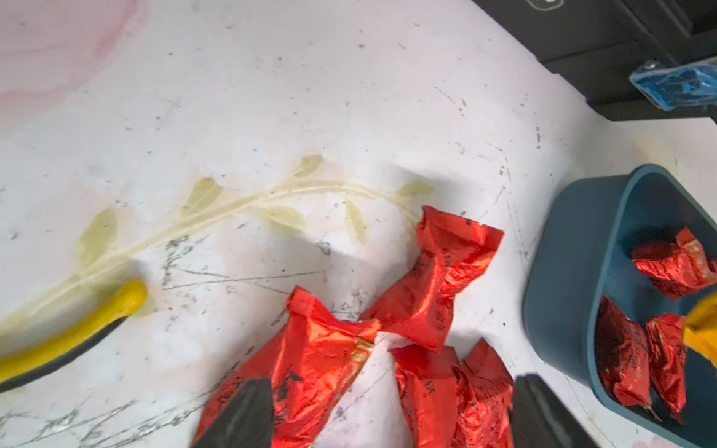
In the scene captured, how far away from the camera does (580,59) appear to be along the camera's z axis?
28.0 centimetres

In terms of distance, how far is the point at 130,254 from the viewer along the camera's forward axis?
20.2cm

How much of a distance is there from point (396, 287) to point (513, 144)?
0.144m

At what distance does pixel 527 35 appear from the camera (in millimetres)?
282

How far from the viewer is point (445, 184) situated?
280 mm

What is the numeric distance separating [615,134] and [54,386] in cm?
43.2

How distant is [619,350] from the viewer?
12.07 inches

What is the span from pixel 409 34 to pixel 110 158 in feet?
0.592

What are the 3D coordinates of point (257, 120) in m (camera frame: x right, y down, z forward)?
(-0.053, -0.052, 0.221)

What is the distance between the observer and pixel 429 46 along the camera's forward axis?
26.5 centimetres

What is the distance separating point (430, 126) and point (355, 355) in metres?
0.142

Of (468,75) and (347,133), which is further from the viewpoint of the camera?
(468,75)

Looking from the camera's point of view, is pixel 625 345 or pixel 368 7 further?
pixel 625 345

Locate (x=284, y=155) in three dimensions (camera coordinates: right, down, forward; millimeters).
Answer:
(-40, -36, 229)

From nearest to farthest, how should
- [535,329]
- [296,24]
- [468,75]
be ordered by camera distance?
[296,24] < [468,75] < [535,329]

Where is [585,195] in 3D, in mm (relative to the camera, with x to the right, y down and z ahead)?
(172, -21, 298)

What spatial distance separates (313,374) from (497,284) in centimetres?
16.2

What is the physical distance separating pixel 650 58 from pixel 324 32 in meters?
0.210

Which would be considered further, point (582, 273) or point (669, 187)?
point (669, 187)

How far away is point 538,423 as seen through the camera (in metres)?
0.084

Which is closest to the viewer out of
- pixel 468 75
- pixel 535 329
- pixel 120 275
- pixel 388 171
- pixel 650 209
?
pixel 120 275

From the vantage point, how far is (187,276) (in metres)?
0.214

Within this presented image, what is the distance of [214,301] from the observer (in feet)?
0.724
